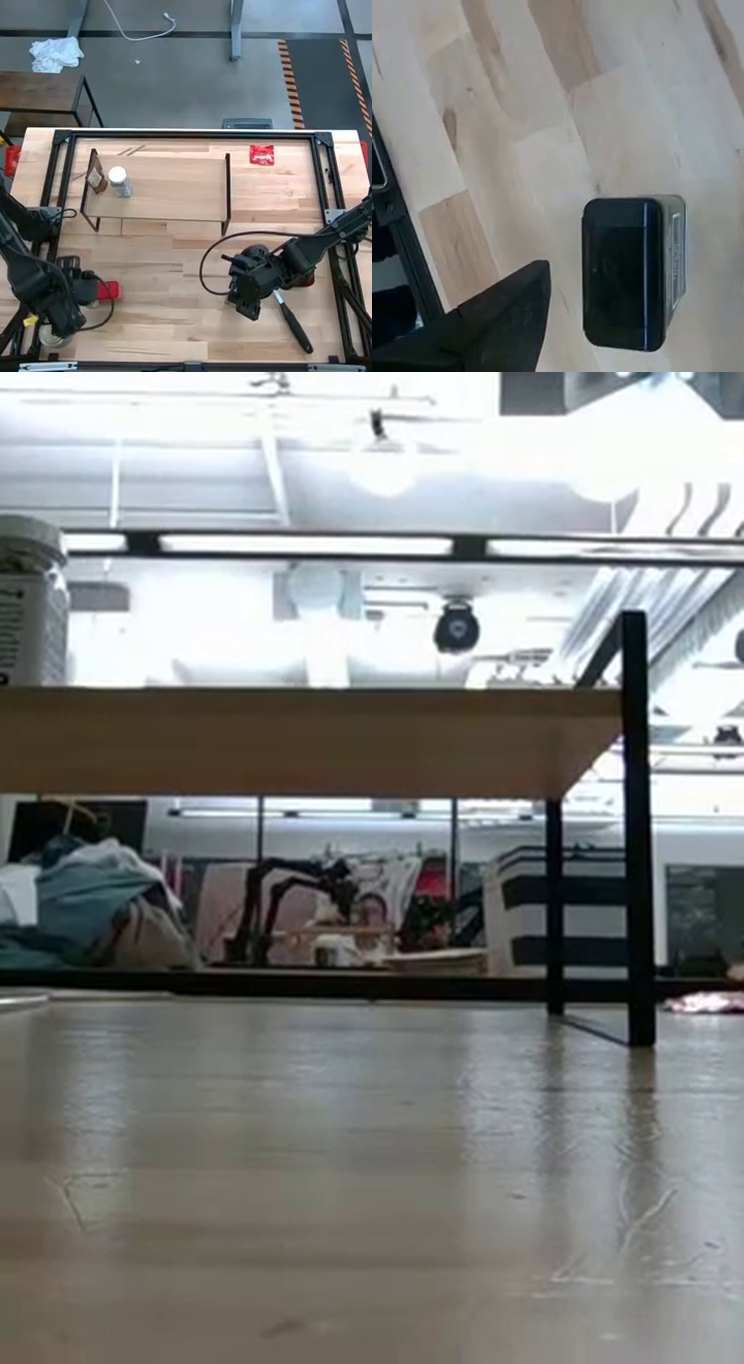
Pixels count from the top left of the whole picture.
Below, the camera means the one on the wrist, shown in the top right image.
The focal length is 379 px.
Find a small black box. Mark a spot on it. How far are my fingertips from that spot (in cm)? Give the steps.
Where the fingertips would meet: at (651, 276), depth ≈ 10.9 cm
Small black box: at (631, 272), depth ≈ 13.9 cm
Ahead = object depth - fingertip depth = 13.9 - 10.9 = 3.0 cm
Right of the fingertips ≈ -0.4 cm
Down from the fingertips ≈ 0.4 cm
Total distance = √(ahead² + right² + down²) = √(3.0² + (-0.4)² + 0.4²) = 3.1 cm
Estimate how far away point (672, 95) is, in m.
0.213
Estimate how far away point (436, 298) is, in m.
0.264
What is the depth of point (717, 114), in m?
0.207
